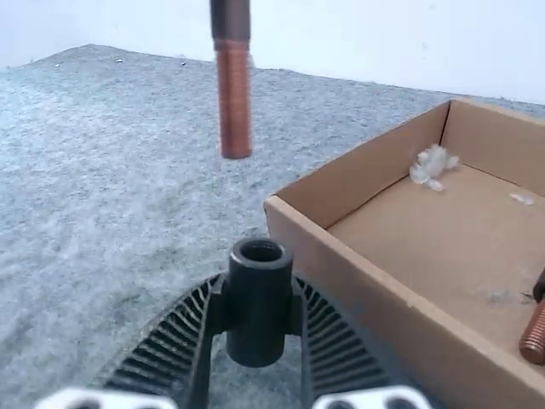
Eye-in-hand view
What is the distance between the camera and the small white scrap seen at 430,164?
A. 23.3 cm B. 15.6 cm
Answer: A
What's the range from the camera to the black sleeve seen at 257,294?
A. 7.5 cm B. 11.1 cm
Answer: B
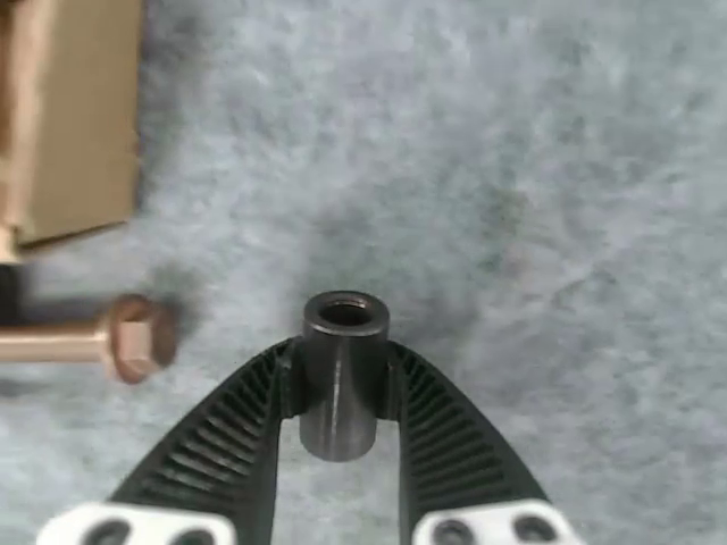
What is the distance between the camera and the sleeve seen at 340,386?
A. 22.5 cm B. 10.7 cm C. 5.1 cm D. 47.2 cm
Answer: B
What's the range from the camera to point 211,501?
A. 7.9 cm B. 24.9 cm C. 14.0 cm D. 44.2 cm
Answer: A
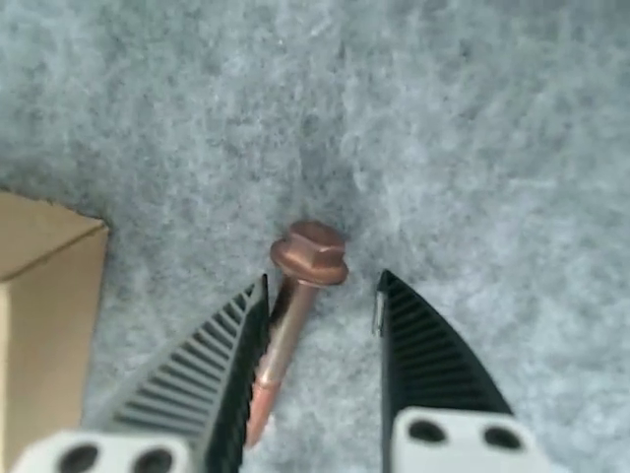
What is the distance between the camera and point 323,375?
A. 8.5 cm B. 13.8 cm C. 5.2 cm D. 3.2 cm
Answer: B
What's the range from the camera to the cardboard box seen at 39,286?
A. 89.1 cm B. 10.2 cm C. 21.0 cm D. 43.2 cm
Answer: B
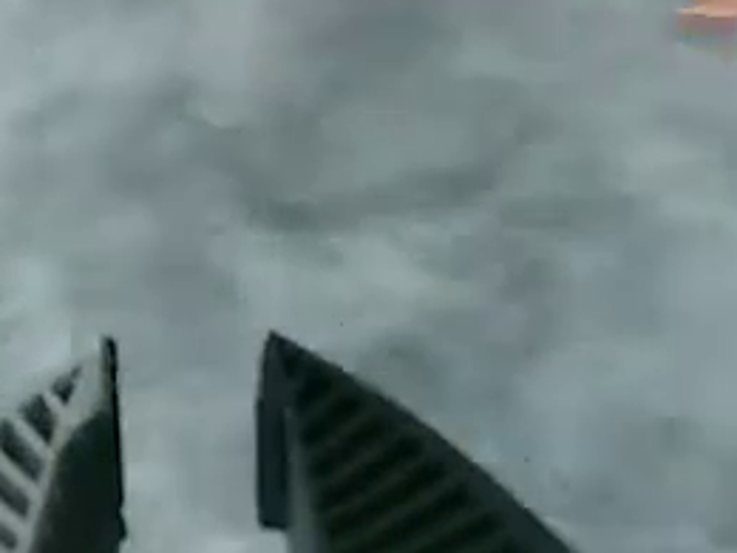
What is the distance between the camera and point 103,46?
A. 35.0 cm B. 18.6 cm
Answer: B
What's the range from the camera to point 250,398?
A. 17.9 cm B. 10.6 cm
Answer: A
